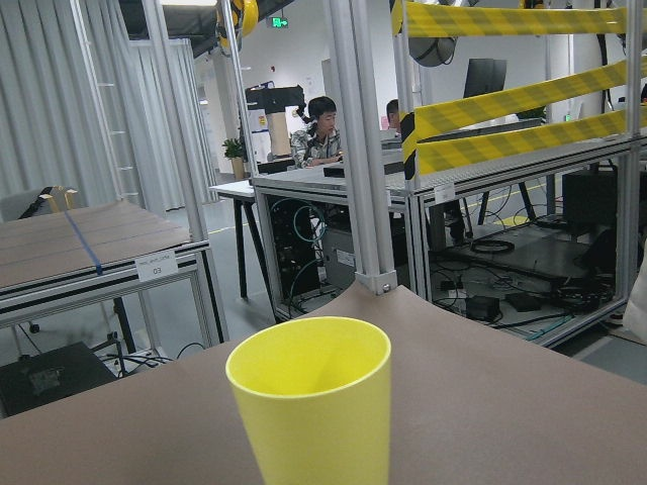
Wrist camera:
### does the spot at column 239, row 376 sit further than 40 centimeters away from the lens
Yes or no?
No

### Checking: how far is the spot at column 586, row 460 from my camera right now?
25.2 centimeters

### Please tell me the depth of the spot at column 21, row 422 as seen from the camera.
36.7 centimeters

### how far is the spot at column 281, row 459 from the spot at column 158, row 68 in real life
91.8 centimeters

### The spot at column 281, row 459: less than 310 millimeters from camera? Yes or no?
Yes

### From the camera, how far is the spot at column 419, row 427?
29.8 centimeters

